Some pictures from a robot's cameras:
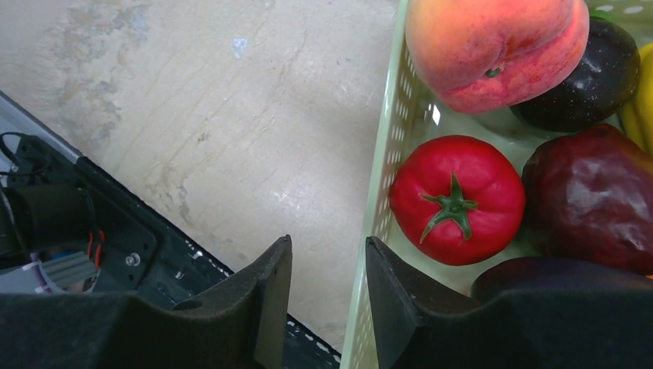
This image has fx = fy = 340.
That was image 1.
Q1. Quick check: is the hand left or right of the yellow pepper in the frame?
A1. left

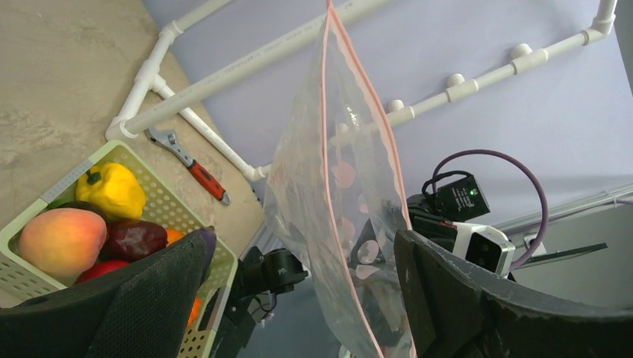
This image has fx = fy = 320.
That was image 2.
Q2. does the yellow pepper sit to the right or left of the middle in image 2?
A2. left

